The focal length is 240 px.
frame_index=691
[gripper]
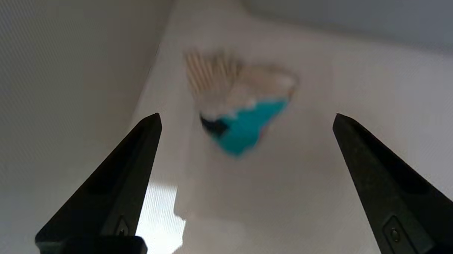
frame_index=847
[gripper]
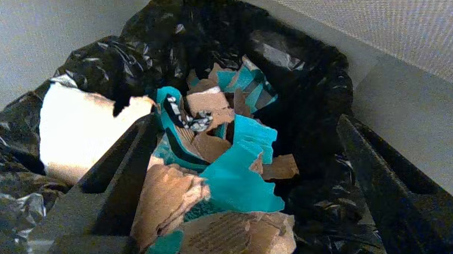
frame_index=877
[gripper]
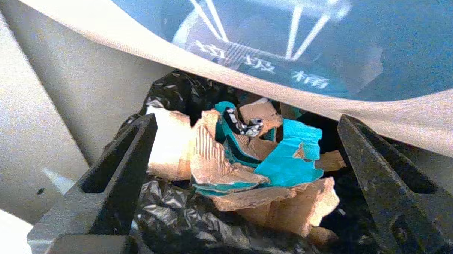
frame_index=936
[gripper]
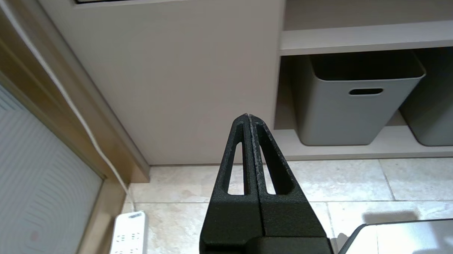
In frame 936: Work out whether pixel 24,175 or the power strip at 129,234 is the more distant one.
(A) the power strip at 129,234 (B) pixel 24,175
(A)
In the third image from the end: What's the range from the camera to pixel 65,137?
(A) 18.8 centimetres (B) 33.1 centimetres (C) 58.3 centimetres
(A)
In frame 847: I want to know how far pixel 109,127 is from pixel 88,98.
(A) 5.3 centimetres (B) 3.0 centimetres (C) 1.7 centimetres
(B)
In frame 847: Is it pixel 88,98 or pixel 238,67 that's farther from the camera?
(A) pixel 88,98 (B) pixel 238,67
(B)
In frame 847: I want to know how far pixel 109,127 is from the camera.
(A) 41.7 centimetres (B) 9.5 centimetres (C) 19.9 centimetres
(C)
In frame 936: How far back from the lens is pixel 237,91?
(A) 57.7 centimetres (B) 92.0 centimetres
(A)
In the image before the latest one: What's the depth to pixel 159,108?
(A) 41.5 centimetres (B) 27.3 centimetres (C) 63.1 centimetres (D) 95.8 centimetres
(B)
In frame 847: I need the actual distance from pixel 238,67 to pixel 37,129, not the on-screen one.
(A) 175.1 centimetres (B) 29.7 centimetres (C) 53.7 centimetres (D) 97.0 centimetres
(B)
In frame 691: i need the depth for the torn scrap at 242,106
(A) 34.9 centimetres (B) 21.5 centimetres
(B)
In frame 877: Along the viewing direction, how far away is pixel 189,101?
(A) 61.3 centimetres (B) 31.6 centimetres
(B)
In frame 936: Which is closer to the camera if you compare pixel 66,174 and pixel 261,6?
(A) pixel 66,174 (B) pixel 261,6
(B)
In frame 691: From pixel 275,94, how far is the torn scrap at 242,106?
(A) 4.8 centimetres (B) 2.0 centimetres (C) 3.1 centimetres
(C)
